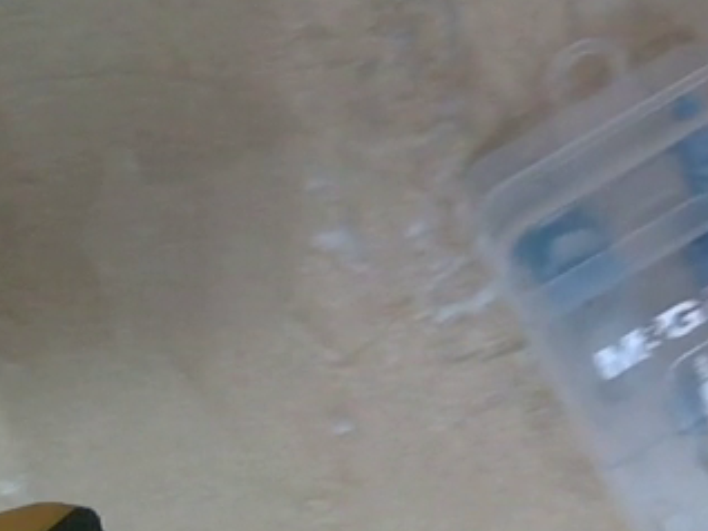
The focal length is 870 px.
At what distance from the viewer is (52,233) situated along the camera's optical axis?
4.03 inches

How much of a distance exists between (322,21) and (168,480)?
0.224 ft

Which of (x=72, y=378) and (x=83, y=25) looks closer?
(x=83, y=25)

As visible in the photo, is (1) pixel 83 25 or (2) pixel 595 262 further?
(2) pixel 595 262

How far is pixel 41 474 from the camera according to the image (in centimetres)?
12.1

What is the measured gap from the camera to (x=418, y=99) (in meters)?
0.10

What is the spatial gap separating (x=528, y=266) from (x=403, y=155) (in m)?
0.03

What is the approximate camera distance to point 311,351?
0.12 meters

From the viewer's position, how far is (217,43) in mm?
95

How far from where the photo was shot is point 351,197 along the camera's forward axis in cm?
10.8

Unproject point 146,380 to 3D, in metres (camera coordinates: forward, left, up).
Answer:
(0.116, 0.026, -0.015)

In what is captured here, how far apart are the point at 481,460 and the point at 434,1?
0.07 meters

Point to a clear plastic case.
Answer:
[695,333]

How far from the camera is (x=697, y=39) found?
4.20 inches

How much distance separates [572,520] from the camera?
0.505ft

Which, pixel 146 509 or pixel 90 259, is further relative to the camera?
pixel 146 509

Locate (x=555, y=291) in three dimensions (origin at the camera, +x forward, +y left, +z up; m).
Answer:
(0.124, -0.029, -0.004)
